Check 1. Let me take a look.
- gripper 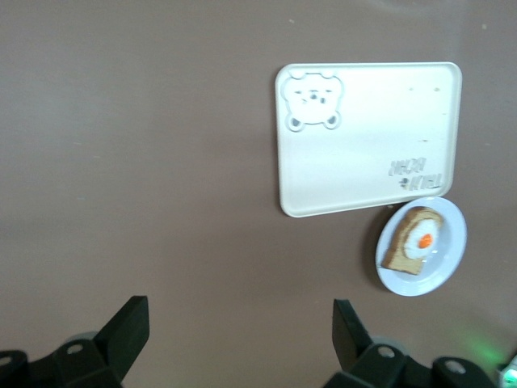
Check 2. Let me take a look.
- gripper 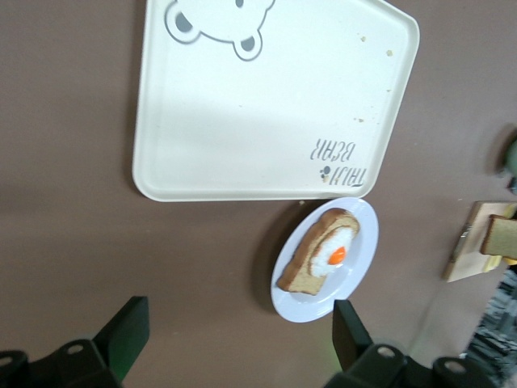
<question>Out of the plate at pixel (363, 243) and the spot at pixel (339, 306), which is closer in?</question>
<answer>The spot at pixel (339, 306)</answer>
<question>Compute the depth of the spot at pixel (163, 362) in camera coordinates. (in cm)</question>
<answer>41.8cm</answer>
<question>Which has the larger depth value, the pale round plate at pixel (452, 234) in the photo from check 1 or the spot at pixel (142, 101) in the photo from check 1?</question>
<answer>The pale round plate at pixel (452, 234) in the photo from check 1</answer>
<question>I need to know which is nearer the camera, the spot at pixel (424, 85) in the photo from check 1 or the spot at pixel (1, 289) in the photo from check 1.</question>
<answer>The spot at pixel (1, 289) in the photo from check 1</answer>
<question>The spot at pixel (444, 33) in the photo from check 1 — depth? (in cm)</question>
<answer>58.5cm</answer>
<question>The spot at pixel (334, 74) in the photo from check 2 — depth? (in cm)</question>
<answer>39.9cm</answer>
